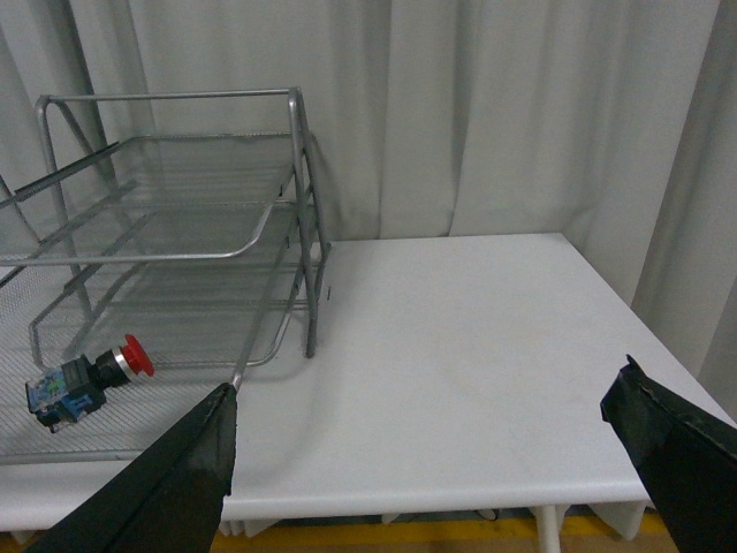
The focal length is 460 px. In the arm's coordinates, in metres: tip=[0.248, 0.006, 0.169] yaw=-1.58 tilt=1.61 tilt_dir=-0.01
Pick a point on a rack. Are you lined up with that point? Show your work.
Rack: pixel (302, 173)
Spot straight below the gripper: below the image
Offset right in the image ≈ -0.087 m
Offset up in the image ≈ 0.429 m
Image right, in the arm's axes = (cos(yaw), sin(yaw)) = (cos(-1.58), sin(-1.58)) = (-0.009, -1.000)
Image up, in the arm's axes = (-sin(yaw), cos(yaw)) = (1.000, -0.009)
Move = offset right × image right + offset up × image up = -0.087 × (-0.009, -1.000) + 0.429 × (1.000, -0.009) = (0.430, 0.083) m
Target = tip + move = (0.248, 0.006) + (0.430, 0.083) = (0.678, 0.089) m
Length of the move = √(0.430² + 0.083²) = 0.438 m
Lined up (within 0.02 m)? 0.438 ≥ 0.02, so no
